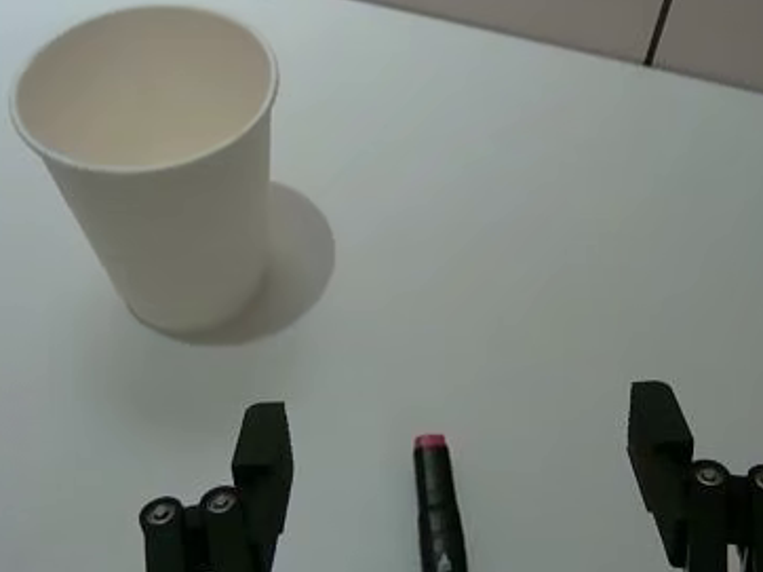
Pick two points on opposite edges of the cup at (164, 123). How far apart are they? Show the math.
True size ≈ 12.3 cm
Opposite edges: (98, 18), (261, 277)
Apparent size = √((261 - 98)² + (277 - 18)²) = 306 px
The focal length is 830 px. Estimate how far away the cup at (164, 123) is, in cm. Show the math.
Distance = focal length · true size / apparent size = 830 · 12.3 / 306 = 33.4 cm
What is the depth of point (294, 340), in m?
0.352
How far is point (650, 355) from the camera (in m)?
0.363
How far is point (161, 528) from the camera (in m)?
0.138
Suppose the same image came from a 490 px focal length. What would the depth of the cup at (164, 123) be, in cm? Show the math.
Distance = focal length · true size / apparent size = 490 · 12.3 / 306 = 19.7 cm
